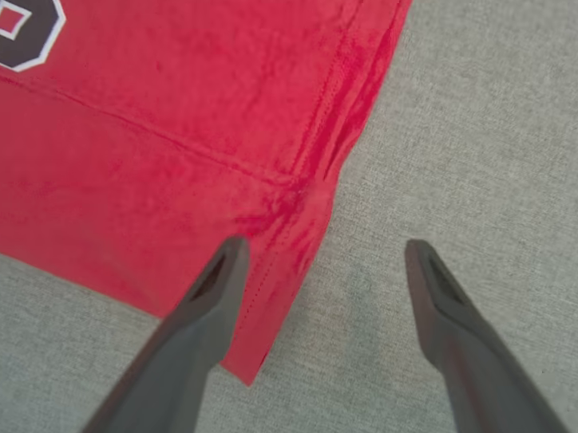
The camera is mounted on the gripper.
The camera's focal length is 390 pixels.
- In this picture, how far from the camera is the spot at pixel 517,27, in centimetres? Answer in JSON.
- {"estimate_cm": 18.8}
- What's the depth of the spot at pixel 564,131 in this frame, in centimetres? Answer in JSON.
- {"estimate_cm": 18.2}
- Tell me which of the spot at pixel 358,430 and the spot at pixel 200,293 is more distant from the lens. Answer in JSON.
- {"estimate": "spot at pixel 358,430"}
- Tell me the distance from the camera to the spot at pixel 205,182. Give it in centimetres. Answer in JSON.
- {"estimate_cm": 18.0}
